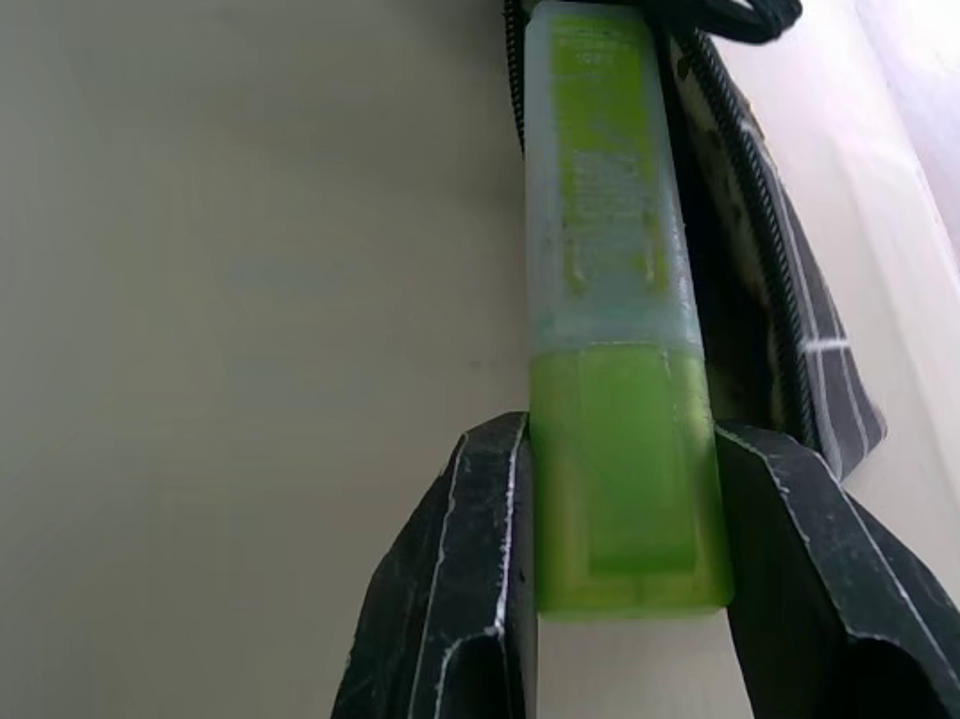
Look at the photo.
* **the highlighter seen at (619,308) measured width (inches):** 1
